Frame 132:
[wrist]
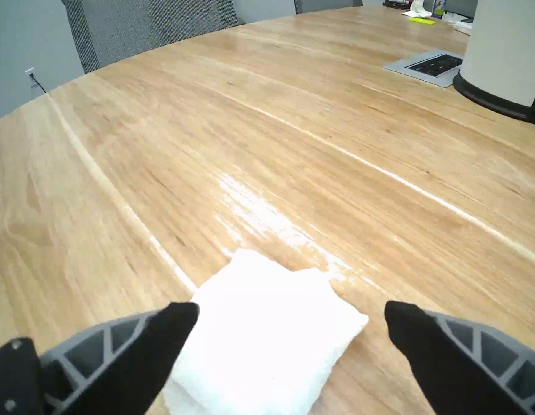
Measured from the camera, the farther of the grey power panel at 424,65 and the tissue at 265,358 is the grey power panel.
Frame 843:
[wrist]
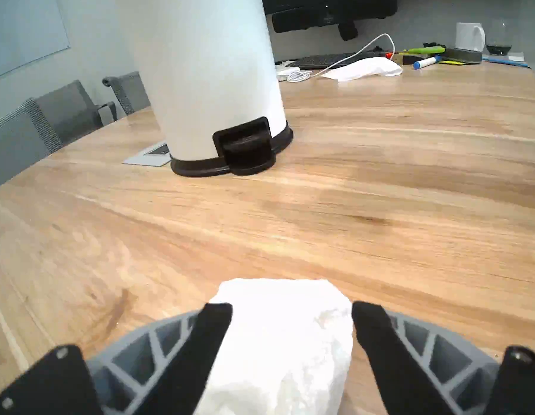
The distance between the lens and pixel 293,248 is 0.215 m.
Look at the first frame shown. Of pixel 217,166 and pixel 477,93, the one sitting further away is pixel 477,93.
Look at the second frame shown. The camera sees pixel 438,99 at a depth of 0.442 m.
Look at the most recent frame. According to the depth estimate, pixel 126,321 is 0.190 m from the camera.
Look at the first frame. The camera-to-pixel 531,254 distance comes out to 0.184 m.
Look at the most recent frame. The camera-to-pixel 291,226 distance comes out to 0.239 m.
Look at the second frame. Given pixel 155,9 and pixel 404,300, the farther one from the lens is pixel 155,9.
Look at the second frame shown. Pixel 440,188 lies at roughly 0.236 m from the camera.
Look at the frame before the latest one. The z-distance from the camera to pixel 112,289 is 0.194 m.
